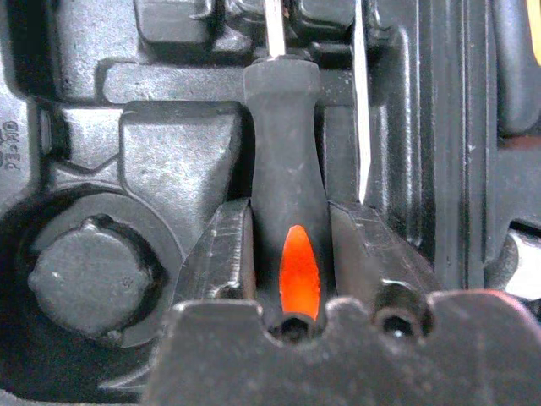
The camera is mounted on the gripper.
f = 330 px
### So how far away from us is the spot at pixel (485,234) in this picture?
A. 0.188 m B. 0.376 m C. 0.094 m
C

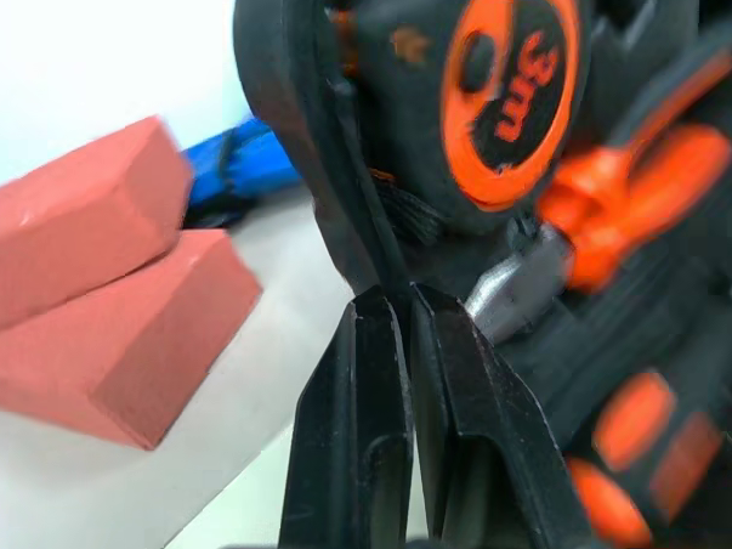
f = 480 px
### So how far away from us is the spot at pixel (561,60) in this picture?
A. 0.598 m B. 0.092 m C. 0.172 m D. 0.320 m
B

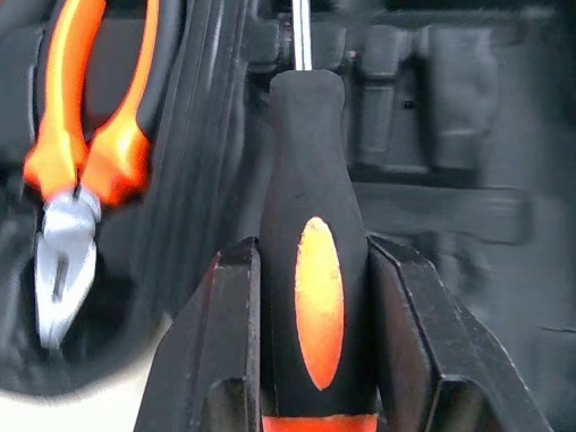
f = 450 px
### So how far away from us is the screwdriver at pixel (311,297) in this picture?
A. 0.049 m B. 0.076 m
B

